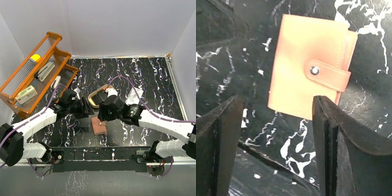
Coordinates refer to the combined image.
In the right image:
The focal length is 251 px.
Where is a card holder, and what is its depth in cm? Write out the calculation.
Position in the image: (303, 63)
Edge pixels: (302, 117), (321, 19)
Size in the image = sqrt((321 - 302)^2 + (117 - 19)^2) = 100 px
Real size ≈ 10.6 cm
Depth = focal length * real size / size in the image = 251 * 10.6 / 100 = 26.6 cm
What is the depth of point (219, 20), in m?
0.15
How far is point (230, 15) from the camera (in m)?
0.15
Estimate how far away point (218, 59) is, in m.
0.32
